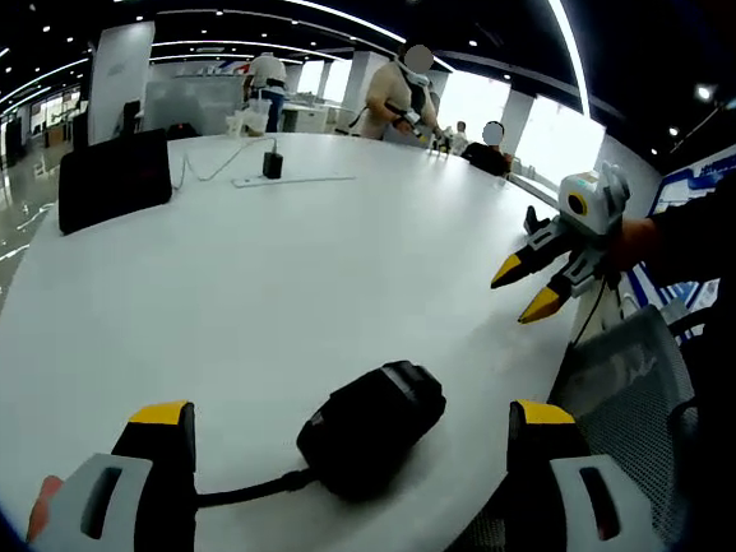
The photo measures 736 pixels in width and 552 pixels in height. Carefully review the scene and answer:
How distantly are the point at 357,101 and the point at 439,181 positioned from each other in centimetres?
592.0

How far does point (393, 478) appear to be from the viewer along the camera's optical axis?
154 mm

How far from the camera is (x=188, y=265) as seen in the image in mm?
266

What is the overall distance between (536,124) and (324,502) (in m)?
5.894

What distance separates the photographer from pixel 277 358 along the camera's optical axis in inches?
8.35

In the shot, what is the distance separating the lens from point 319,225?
1.358ft

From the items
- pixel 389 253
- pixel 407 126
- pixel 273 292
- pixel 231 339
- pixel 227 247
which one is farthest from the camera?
pixel 407 126

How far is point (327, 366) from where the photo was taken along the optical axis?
22.0 cm

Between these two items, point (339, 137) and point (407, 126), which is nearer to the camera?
point (339, 137)

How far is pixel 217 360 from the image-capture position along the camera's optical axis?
19.2 cm

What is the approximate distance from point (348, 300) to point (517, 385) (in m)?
0.212

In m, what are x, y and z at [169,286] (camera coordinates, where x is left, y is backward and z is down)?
(0.213, -0.234, 0.010)

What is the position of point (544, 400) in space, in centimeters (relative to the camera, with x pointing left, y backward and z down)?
(-20.1, -23.6, 14.0)

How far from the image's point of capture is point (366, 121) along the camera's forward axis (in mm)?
1566

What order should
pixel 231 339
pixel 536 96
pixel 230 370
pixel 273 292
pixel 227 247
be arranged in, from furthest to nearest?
pixel 536 96 > pixel 227 247 > pixel 273 292 > pixel 231 339 > pixel 230 370

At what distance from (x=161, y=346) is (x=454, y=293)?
0.349 metres

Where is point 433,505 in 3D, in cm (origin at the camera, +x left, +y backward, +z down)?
(-4.8, -13.9, 16.5)

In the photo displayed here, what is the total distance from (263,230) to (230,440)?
288mm

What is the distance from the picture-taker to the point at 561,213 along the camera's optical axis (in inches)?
10.34

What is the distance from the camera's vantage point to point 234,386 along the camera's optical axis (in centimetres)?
17.9

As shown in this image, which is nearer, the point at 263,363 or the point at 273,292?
the point at 263,363

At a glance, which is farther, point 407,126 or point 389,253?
point 407,126

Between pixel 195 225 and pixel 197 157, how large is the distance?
1.369ft
